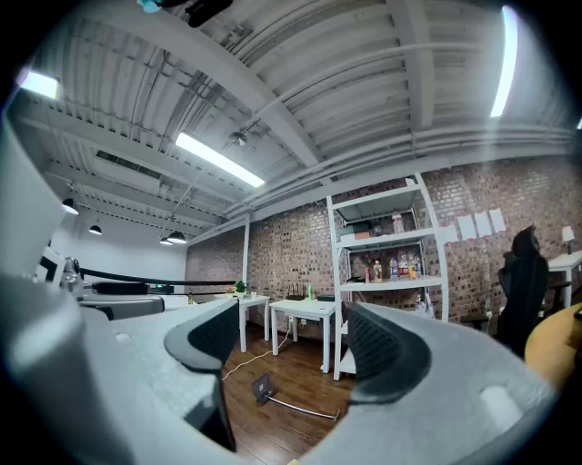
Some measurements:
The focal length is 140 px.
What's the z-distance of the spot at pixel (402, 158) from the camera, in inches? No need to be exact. 62 inches
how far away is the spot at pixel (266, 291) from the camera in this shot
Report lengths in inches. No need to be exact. 99 inches
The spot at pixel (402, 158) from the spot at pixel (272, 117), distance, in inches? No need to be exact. 74 inches
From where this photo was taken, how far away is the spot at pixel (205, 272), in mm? 4172 millimeters
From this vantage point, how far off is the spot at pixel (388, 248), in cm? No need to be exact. 155 centimeters
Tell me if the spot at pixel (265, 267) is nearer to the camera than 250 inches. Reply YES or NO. YES
